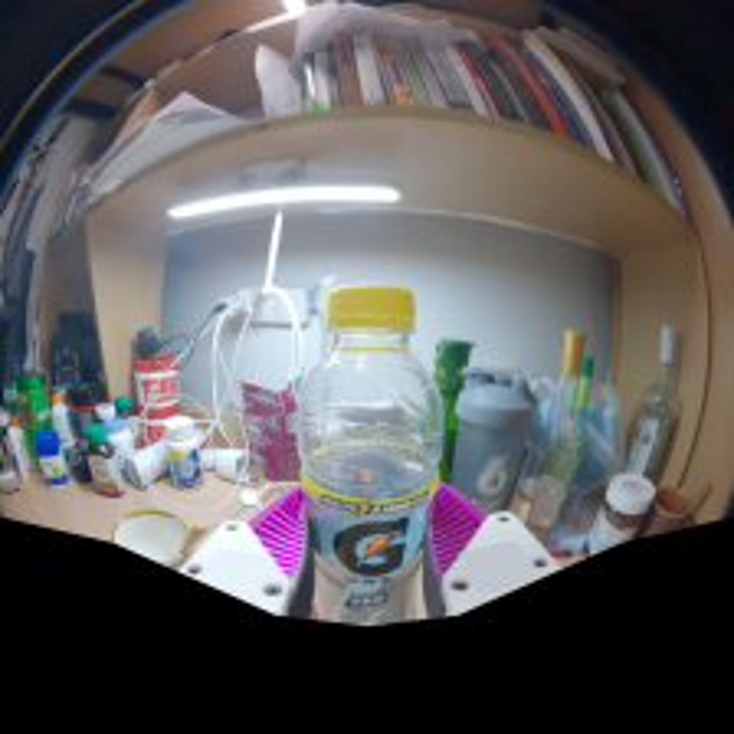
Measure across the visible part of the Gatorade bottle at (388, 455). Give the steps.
Actual span ≈ 5.0 cm
Edges: (299, 455), (440, 455)
Span in pixels = 440 - 299 = 141 px
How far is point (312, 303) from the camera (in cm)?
57.0
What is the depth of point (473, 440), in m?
0.277
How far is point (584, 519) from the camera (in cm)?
27.9
